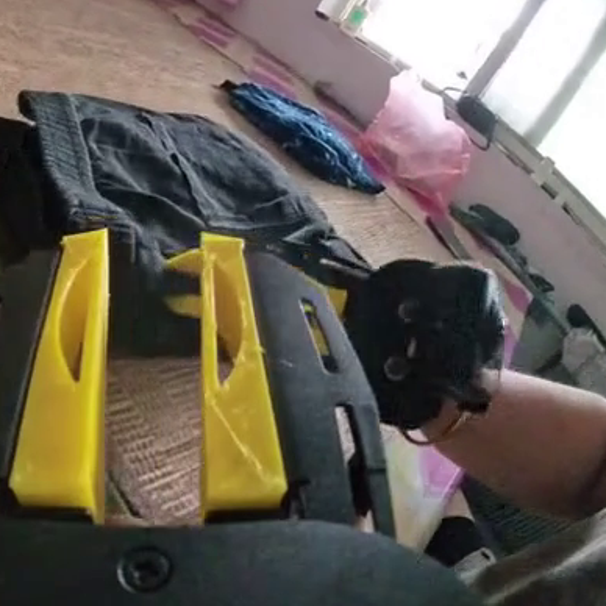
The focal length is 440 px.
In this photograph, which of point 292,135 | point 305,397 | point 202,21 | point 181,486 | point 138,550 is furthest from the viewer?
point 202,21

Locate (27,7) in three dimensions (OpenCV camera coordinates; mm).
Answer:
(-601, -692, 726)

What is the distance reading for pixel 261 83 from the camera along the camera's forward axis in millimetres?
1420

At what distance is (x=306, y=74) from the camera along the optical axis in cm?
206.6

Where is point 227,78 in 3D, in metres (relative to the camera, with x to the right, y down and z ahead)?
(-0.195, -0.660, 1.189)

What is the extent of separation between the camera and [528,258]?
1.878 metres

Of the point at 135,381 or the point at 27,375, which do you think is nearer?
the point at 27,375

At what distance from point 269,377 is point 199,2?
277.5 cm

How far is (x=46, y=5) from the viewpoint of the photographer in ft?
2.643

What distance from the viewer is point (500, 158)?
185.4cm

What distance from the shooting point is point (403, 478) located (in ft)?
1.606

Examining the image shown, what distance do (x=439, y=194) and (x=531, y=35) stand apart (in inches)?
37.67

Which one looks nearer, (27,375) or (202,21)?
(27,375)

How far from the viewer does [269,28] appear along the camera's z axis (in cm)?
208.3

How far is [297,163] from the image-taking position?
964mm

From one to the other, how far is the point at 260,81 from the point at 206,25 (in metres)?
0.651

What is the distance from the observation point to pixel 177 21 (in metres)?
1.492

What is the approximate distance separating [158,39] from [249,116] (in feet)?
1.508

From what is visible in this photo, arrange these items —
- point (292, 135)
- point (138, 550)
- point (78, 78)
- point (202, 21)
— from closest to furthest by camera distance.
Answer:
1. point (138, 550)
2. point (78, 78)
3. point (292, 135)
4. point (202, 21)

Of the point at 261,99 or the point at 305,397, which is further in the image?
the point at 261,99

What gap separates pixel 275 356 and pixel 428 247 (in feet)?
3.766

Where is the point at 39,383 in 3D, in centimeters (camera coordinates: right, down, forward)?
(-4.7, 1.6, 7.1)

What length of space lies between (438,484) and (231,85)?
1.042 m
